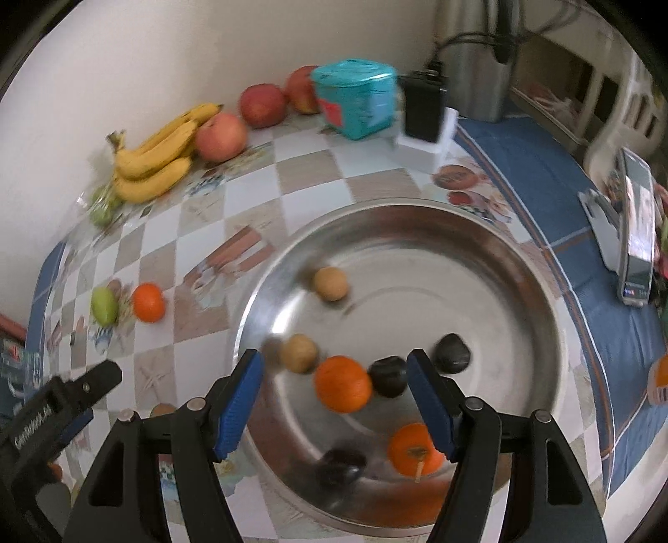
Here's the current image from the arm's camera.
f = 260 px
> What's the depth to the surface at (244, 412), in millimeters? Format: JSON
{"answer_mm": 84}
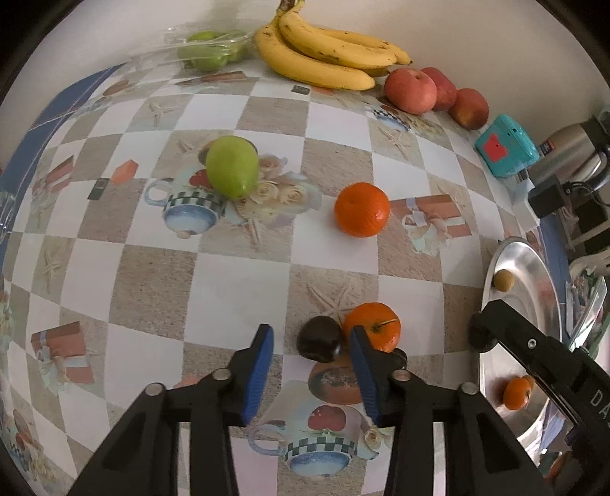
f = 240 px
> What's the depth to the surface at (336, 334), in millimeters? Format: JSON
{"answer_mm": 133}
